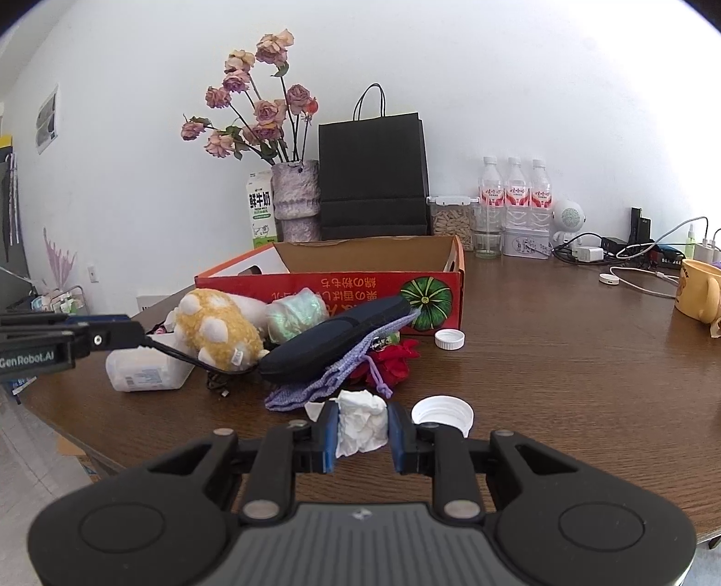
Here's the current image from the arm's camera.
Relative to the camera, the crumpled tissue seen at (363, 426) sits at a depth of 127 millimetres.
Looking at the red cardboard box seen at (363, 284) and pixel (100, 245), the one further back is pixel (100, 245).
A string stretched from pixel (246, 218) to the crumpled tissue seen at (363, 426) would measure 995 millimetres.
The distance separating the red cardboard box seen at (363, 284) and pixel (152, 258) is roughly 1190 millimetres.
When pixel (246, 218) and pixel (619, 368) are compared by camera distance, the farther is pixel (246, 218).
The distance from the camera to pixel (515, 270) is 582 millimetres.
